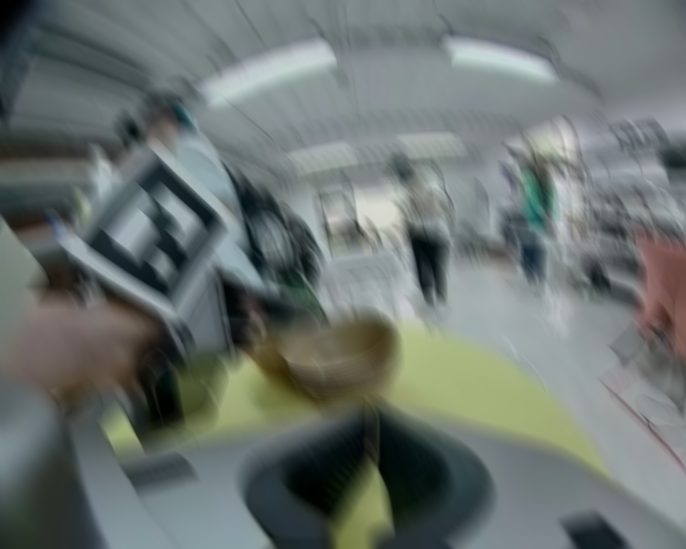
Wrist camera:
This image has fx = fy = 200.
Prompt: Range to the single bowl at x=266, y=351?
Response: Looks like 0.29 m.

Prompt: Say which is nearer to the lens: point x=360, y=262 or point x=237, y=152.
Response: Closer: point x=360, y=262

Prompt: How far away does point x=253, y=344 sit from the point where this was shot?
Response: I'd estimate 0.29 m.

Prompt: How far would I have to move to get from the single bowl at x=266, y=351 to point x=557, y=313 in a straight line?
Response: Looks like 2.46 m.

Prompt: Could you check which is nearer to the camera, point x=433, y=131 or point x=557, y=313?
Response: The nearer one is point x=557, y=313.

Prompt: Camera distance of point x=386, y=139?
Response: Maybe 4.00 m.

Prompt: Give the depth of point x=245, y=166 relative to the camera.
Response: 3.57 m or so.

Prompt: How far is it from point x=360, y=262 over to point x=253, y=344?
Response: The distance is about 1.47 m.

